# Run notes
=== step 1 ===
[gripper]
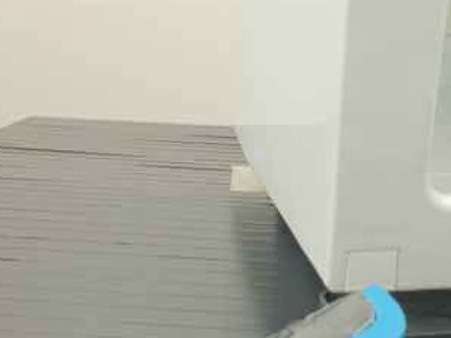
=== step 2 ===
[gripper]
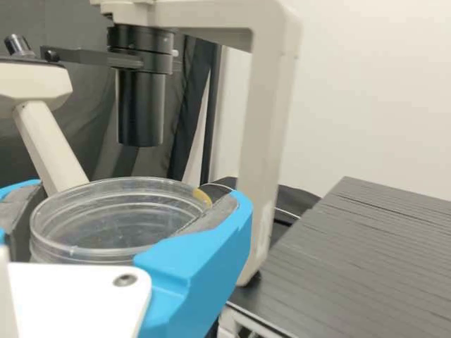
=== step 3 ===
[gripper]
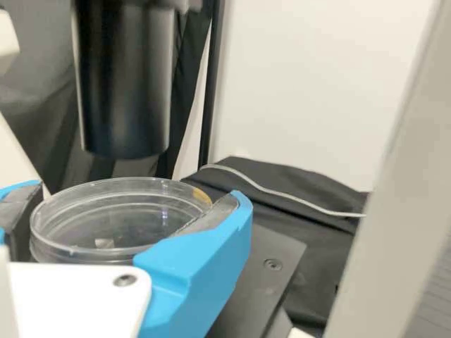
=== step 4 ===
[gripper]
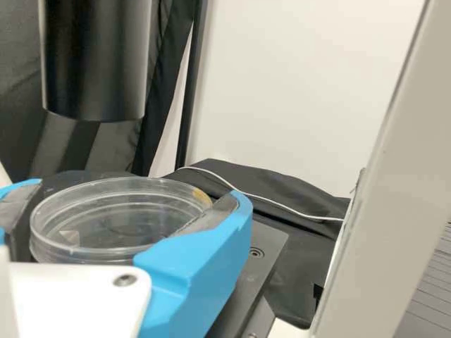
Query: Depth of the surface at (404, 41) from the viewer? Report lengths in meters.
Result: 0.767
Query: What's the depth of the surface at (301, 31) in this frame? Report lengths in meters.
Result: 0.856
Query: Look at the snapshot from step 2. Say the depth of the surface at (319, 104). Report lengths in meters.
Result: 1.026
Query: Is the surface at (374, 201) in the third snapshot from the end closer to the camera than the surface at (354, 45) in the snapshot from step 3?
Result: yes
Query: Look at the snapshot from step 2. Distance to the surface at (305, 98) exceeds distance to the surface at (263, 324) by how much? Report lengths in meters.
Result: 0.798
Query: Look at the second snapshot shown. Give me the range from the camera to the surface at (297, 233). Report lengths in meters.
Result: 0.407
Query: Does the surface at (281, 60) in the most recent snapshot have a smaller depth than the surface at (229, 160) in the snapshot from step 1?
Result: no
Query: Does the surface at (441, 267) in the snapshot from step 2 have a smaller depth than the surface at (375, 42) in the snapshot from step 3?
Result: yes
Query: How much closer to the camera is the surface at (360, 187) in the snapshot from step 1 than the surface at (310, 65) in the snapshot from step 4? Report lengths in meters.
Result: 0.660
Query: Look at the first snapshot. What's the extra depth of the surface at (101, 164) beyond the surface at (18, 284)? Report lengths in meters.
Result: 0.251
